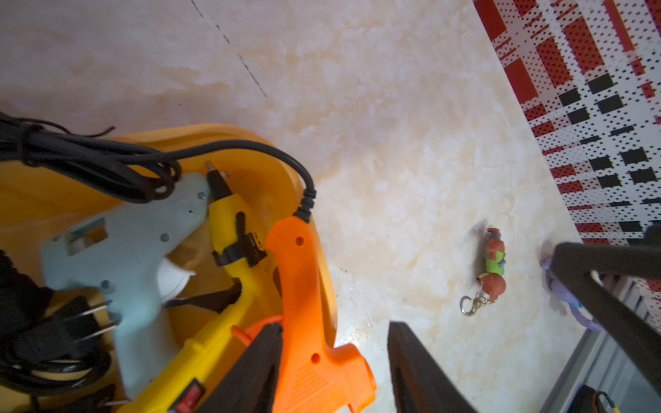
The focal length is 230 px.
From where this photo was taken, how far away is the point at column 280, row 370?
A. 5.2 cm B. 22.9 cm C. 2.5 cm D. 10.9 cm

D. 10.9 cm

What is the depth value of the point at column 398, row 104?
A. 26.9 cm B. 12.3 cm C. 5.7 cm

A. 26.9 cm

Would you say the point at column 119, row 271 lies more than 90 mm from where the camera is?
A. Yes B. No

A. Yes

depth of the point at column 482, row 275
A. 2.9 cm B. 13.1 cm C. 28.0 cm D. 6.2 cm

C. 28.0 cm

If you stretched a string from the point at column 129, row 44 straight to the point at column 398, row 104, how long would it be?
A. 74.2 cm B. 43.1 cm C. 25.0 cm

C. 25.0 cm

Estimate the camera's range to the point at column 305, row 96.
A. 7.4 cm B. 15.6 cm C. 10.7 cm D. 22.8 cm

D. 22.8 cm

